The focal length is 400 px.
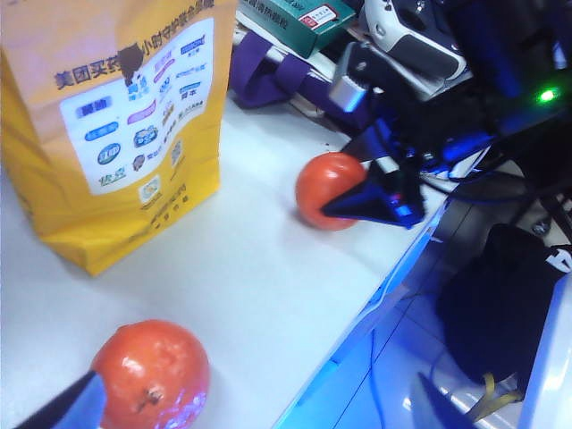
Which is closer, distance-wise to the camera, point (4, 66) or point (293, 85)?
point (4, 66)

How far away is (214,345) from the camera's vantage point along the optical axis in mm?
332

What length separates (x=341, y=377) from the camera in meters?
1.12

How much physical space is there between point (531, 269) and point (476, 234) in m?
0.47

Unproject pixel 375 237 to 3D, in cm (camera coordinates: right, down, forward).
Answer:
(8.8, 2.3, 43.5)

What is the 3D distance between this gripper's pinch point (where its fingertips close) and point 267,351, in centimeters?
25.6

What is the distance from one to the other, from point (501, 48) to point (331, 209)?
18.0cm

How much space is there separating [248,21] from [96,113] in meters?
0.34

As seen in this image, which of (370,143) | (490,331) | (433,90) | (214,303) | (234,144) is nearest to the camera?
(214,303)

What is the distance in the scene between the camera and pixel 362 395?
110.6cm

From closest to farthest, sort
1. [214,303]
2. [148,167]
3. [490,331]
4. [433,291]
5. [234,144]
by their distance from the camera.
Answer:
[148,167]
[214,303]
[234,144]
[490,331]
[433,291]

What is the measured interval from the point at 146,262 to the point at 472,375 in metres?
1.14

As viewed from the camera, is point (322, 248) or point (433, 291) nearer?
point (322, 248)

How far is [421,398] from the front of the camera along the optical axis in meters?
0.09

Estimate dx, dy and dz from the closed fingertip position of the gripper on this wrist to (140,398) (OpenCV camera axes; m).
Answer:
(-0.079, 0.068, 0.142)

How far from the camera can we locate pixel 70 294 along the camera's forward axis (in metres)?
0.33

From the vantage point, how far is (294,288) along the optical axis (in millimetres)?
378

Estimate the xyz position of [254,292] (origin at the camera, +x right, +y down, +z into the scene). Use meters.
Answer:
(-0.036, 0.070, 0.367)

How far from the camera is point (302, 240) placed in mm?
411

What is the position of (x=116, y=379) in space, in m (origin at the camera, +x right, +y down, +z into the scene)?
(-0.103, 0.096, 0.239)

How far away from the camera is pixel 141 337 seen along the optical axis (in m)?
0.26

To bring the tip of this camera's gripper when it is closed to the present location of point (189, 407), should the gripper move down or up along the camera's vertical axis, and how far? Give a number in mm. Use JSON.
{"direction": "down", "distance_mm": 81}

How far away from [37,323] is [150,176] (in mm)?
149

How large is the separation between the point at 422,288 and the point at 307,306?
107.3cm

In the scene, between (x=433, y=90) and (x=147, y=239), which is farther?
(x=433, y=90)

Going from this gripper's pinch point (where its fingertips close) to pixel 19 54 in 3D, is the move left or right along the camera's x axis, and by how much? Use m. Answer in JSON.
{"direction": "left", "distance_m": 0.104}

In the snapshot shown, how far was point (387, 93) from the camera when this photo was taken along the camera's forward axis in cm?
32.4
